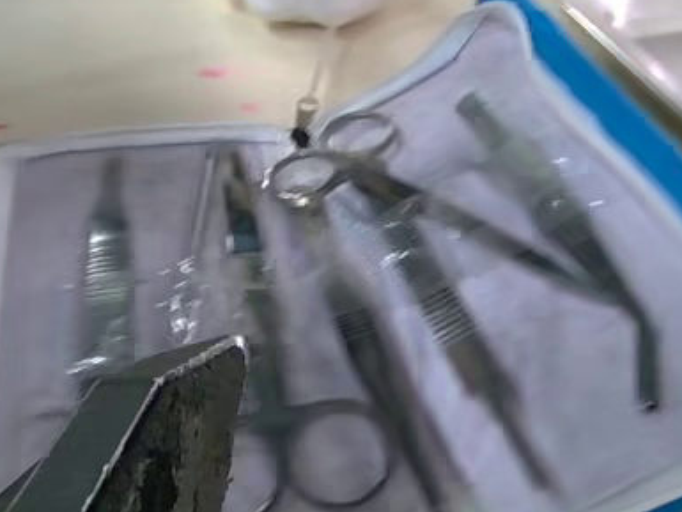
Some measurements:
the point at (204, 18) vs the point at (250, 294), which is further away point at (204, 18)
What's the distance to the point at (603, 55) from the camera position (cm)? 26.8
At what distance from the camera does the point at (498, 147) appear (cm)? 21.1
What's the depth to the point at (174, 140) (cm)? 23.2
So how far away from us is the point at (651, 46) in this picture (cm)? 27.7
